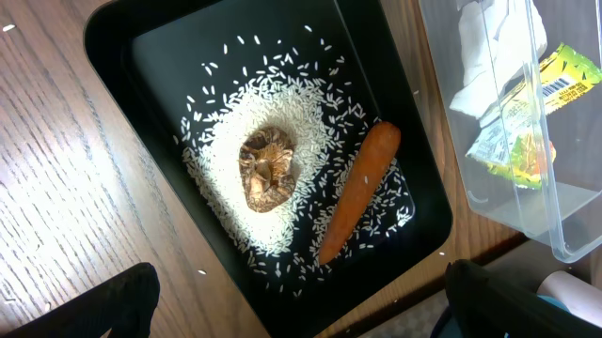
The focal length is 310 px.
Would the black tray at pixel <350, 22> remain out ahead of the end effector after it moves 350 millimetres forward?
No.
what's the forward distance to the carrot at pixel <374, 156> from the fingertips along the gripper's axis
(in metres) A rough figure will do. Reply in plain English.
Moving straight along its axis, the tool tip reaches the level of the carrot at pixel <374, 156> after 0.16 metres.
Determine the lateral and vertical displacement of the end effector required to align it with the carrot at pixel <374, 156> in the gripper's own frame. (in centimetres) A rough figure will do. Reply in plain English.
In the tool frame, pointing the fingers straight at the carrot at pixel <374, 156> calls for a shift of 6 centimetres to the right and 3 centimetres down.
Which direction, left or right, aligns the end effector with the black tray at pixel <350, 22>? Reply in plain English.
The black tray at pixel <350, 22> lies to the gripper's right.
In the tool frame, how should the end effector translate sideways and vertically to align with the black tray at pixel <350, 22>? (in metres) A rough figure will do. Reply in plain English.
In the gripper's own frame, pointing the fingers straight at the black tray at pixel <350, 22> calls for a shift of 0.04 metres to the right and 0.07 metres up.
